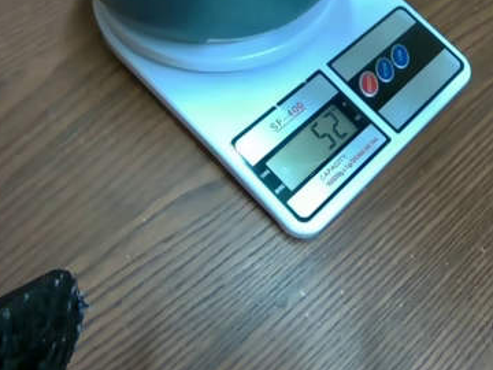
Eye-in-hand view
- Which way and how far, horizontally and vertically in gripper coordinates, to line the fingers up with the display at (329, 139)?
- In gripper coordinates, pointing the fingers straight at the display at (329, 139) calls for a shift of 1.6 centimetres right and 3.0 centimetres down.
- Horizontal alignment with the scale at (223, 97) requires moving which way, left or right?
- The lateral correction needed for the scale at (223, 97) is to the left.
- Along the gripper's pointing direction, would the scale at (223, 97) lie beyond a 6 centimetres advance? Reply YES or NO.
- YES.
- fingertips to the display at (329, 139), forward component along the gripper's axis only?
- Along where the gripper points, the separation between its tips and the display at (329, 139) is 13.9 centimetres.
